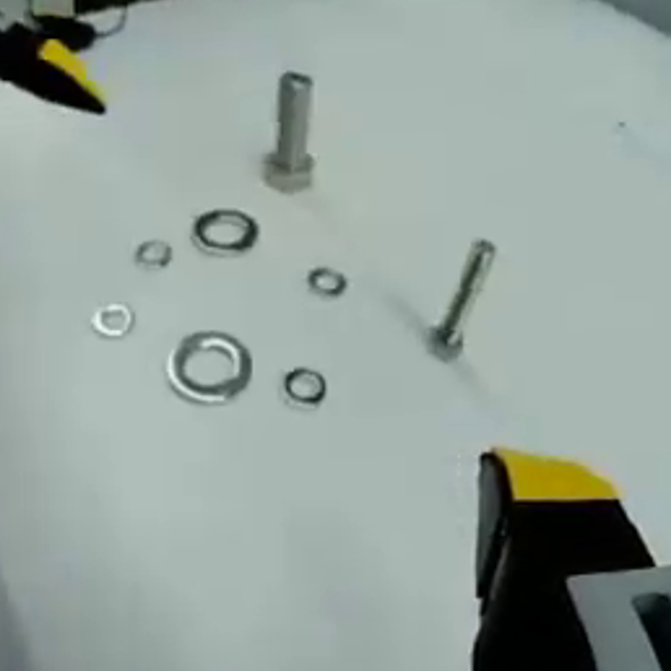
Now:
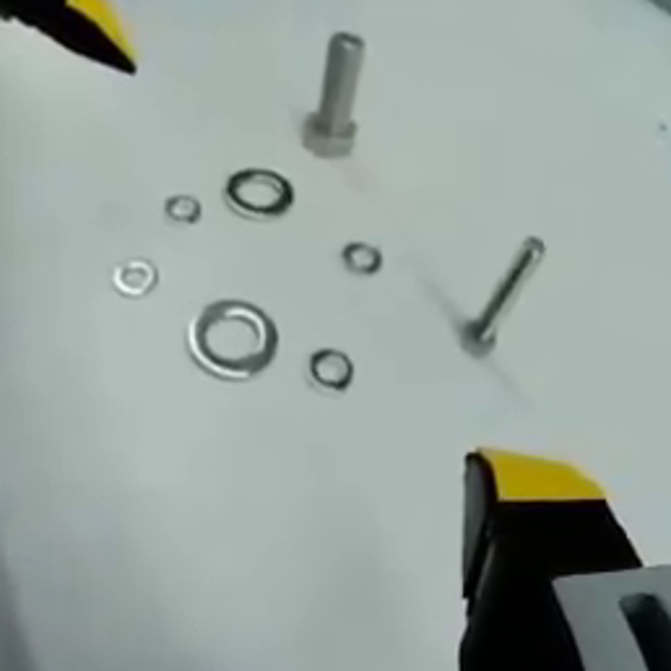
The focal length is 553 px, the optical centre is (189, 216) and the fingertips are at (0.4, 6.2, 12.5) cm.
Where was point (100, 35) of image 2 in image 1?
[70, 82]
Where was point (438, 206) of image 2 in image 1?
[398, 226]
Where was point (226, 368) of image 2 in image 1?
[204, 394]
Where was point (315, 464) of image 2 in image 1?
[295, 477]
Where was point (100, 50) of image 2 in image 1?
[71, 96]
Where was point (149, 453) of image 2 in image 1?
[136, 481]
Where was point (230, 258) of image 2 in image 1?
[201, 294]
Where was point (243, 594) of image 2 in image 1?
[234, 609]
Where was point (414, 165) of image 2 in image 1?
[373, 190]
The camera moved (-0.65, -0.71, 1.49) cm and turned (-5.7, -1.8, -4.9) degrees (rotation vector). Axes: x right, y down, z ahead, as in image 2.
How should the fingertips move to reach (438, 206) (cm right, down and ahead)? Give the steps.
Match in image 1: (398, 226)
Lens distortion: too large to triangulate
Depth ≈ 27.6 cm
Right of the camera ≈ 13.4 cm
Down from the camera ≈ -0.5 cm
From the fingertips = (right, down, depth) - fingertips = (13.4, -0.5, 27.6) - (0.4, 6.2, 12.5) = (13.0, -6.7, 15.1) cm
Between the fingers? no
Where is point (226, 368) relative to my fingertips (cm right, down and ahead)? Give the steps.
Match in image 1: (204, 394)
Lens distortion: too large to triangulate
Depth ≈ 20.6 cm
Right of the camera = (x - centre x) × depth / focal length = (226 - 189) × 20.6 / 553 = 1.4 cm
Down from the camera = (y - centre y) × depth / focal length = (368 - 216) × 20.6 / 553 = 5.7 cm
From the fingertips = (right, down, depth) - fingertips = (1.4, 5.7, 20.6) - (0.4, 6.2, 12.5) = (1.0, -0.5, 8.1) cm
Between the fingers? no
